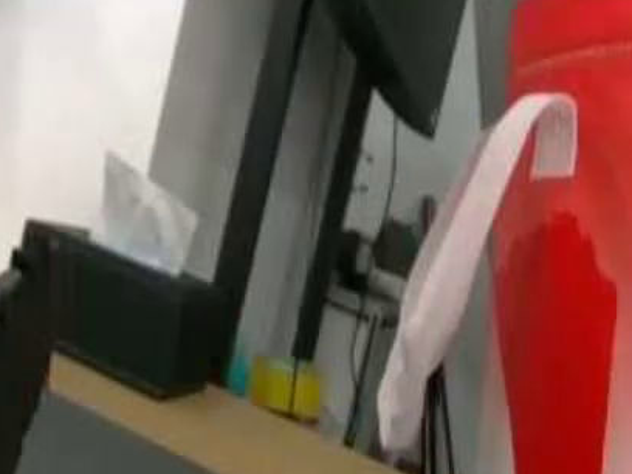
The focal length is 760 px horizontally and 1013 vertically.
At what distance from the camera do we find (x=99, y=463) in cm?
53.4

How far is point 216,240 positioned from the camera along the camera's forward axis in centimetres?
123.7

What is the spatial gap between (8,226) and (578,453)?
0.976 meters

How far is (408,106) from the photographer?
1.448 meters

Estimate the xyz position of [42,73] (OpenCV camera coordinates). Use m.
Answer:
(-0.377, -0.169, 1.048)

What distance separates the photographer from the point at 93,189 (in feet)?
3.347

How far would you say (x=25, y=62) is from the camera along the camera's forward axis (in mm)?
1057

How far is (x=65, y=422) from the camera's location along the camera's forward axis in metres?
0.589

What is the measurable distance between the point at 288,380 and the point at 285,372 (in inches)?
0.44

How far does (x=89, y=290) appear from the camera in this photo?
795 millimetres

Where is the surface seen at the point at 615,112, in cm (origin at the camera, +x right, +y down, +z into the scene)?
(8.7, -2.7, 21.8)

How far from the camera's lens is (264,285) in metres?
1.306

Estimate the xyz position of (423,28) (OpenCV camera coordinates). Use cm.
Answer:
(19.4, -28.0, 135.6)

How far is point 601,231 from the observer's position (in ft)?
0.724
